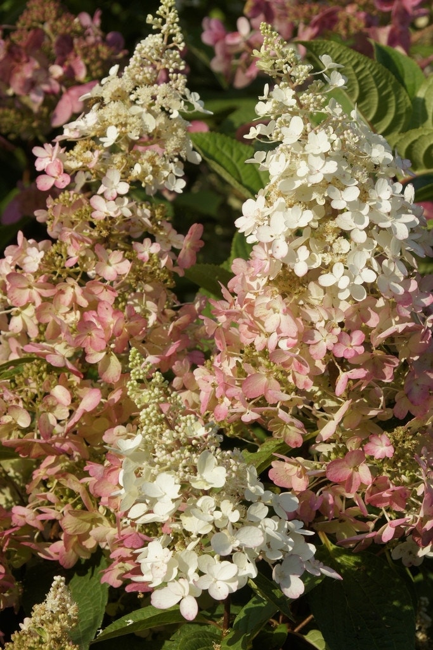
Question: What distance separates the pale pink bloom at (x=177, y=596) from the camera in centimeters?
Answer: Approx. 71.0 cm.

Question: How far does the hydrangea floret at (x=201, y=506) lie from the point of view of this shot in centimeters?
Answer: Approx. 70.2 cm.

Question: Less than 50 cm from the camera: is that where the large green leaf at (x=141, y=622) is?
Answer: No.

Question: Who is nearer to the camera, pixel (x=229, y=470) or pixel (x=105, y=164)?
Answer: Pixel (x=229, y=470).

